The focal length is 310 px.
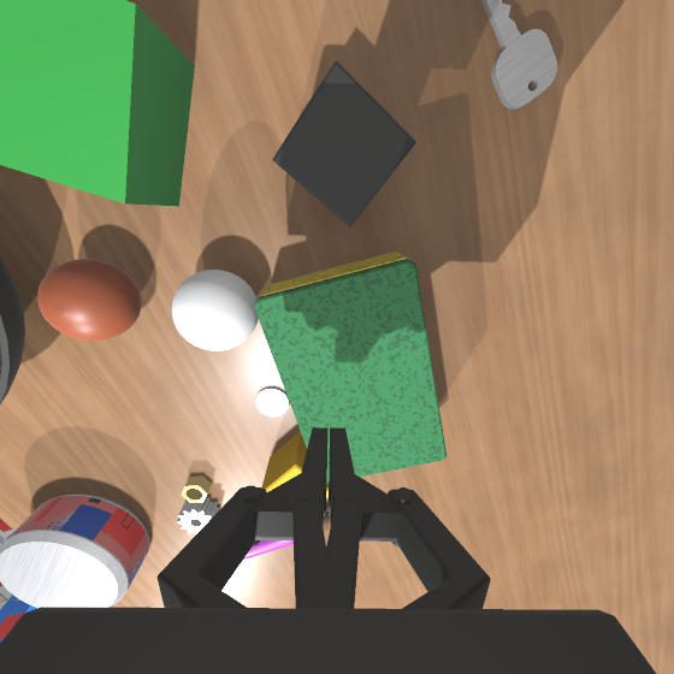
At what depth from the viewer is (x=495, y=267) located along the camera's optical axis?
0.543 ft

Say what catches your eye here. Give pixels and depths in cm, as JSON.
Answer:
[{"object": "nut", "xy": [194, 494], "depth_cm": 22.0}, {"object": "coin", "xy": [272, 402], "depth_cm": 19.4}, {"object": "gear", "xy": [196, 515], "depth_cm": 21.7}, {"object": "ball", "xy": [214, 309], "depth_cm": 13.4}, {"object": "sponge", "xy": [358, 360], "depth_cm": 14.7}, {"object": "block", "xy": [343, 146], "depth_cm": 11.2}]

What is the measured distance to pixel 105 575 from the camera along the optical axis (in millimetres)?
204

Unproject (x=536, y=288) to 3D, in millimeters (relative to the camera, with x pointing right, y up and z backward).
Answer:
(109, 27, -170)

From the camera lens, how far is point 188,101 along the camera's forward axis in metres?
0.136

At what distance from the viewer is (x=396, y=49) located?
131 millimetres

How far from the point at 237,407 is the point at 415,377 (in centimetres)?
11.5

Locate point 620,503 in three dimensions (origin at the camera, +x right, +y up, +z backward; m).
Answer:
(0.212, -0.125, -0.231)

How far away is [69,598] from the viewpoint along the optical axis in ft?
0.699

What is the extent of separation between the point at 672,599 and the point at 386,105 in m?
0.458

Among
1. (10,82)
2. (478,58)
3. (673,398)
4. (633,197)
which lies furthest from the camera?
(673,398)

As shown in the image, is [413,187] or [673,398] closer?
[413,187]

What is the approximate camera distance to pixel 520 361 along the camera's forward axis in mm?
187

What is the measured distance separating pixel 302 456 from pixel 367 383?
6.9 cm

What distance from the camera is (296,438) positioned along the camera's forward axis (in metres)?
0.199

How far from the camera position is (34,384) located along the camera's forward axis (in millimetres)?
190

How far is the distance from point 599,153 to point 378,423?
0.549ft

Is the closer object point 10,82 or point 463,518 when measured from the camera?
point 10,82
